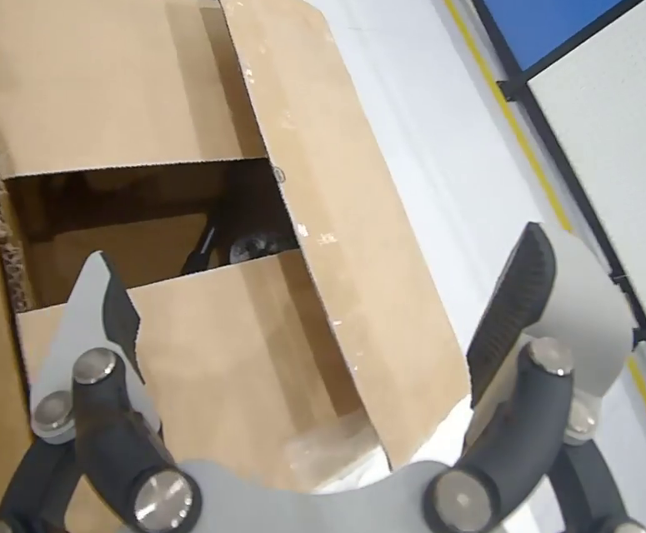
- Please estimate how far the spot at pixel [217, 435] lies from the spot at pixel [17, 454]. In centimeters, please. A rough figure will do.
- Looks like 7 centimeters.
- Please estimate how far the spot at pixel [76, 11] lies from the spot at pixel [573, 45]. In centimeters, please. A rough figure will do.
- Looks like 226 centimeters.
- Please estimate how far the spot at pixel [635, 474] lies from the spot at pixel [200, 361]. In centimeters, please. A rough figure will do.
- Looks like 221 centimeters.
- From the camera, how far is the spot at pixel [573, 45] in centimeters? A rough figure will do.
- The depth is 177 centimeters.
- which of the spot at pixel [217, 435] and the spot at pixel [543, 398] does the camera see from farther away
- I think the spot at pixel [217, 435].
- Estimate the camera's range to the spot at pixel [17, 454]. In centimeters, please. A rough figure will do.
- It's 15 centimeters away.
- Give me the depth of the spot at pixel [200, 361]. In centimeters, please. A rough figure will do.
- The depth is 19 centimeters.
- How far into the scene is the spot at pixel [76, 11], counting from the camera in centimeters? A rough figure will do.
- Around 21 centimeters.
